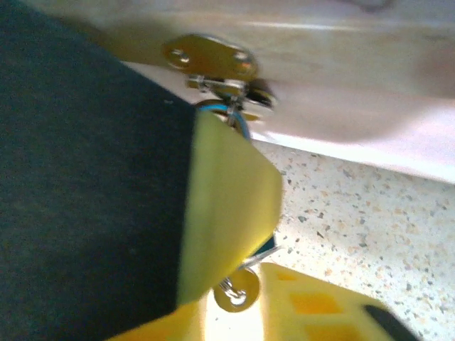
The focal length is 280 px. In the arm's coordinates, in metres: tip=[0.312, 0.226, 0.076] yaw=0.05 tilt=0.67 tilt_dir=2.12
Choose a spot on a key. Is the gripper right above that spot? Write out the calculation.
Key: pixel (235, 297)
Spot straight below the gripper: (274, 248)
Gap right in the picture ≈ 0.005 m (measured parallel to the ground, though from here the point appears left of the landing spot)
Gap up in the picture ≈ -0.003 m
Picture right, in the arm's axes = (cos(yaw), sin(yaw)) = (cos(0.05), sin(0.05)) = (0.999, 0.050)
Picture up, in the arm's axes = (-sin(yaw), cos(yaw)) = (-0.050, 0.999)
Move = gap right × picture right + gap up × picture up = 0.005 × (0.999, 0.050) + (-0.003) × (-0.050, 0.999) = (0.005, -0.003) m
New position = tip + move = (0.312, 0.226) + (0.005, -0.003) = (0.317, 0.223) m
Distance to move = √(0.005² + (-0.003)²) = 0.006 m
Lined up (within 0.02 m)? 0.006 < 0.02, so yes
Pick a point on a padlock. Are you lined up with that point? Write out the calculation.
Padlock: pixel (243, 92)
Spot straight below the gripper: (274, 248)
Gap right in the picture ≈ 0.012 m (measured parallel to the ground, though from here the point appears left of the landing spot)
Gap up in the picture ≈ 0.054 m
Picture right, in the arm's axes = (cos(yaw), sin(yaw)) = (cos(0.05), sin(0.05)) = (0.999, 0.050)
Picture up, in the arm's axes = (-sin(yaw), cos(yaw)) = (-0.050, 0.999)
Move = gap right × picture right + gap up × picture up = 0.012 × (0.999, 0.050) + 0.054 × (-0.050, 0.999) = (0.009, 0.055) m
New position = tip + move = (0.312, 0.226) + (0.009, 0.055) = (0.321, 0.281) m
Distance to move = √(0.009² + 0.055²) = 0.056 m
Lined up (within 0.02 m)? 0.056 ≥ 0.02, so no
